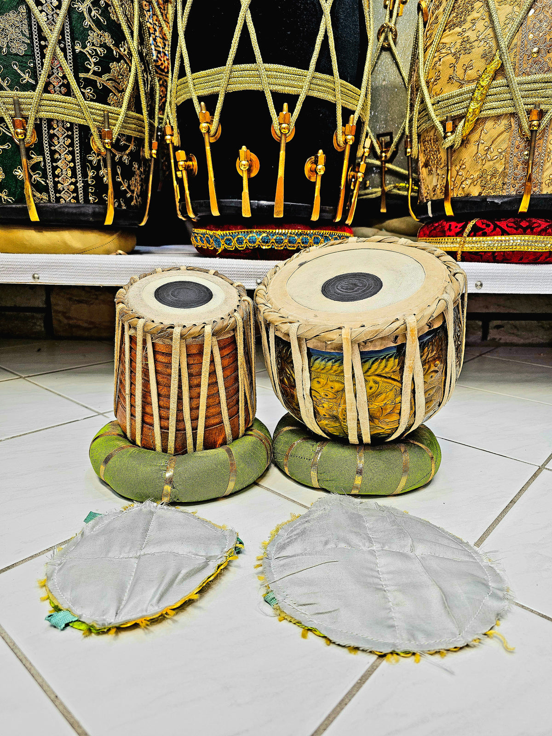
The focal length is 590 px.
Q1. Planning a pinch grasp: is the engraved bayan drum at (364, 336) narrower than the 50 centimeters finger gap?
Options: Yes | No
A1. Yes

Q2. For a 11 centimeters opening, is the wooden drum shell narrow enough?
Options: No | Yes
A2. No

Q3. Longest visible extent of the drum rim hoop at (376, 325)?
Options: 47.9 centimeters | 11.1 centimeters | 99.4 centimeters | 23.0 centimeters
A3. 23.0 centimeters

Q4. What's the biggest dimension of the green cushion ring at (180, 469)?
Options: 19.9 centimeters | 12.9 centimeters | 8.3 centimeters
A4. 19.9 centimeters

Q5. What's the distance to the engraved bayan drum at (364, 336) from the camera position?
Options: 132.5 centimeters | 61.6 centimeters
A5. 61.6 centimeters

